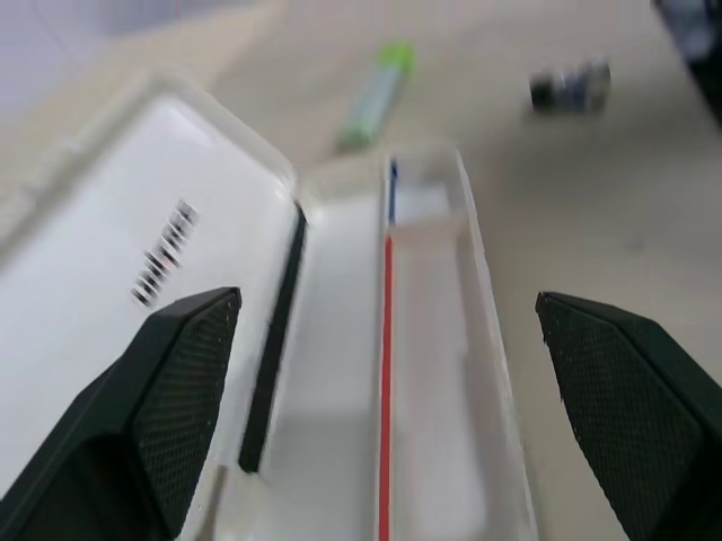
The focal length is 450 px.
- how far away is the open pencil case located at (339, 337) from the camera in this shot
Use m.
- Roughly 0.18 metres from the viewpoint.
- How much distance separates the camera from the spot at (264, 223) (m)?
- 0.22 metres from the camera.
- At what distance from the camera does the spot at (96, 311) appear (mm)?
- It's 142 millimetres away.
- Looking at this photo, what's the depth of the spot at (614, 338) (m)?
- Somewhere near 0.07 metres.
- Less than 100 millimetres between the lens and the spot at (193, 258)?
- Nope.
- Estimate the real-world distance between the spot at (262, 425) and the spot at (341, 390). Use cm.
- It comes to 3 centimetres.
